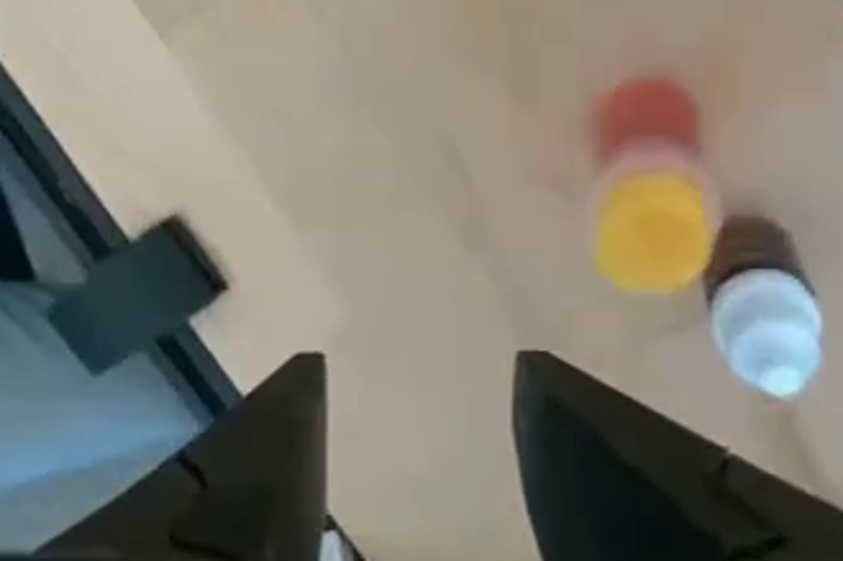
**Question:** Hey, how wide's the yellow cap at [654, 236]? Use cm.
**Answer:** 1.7 cm

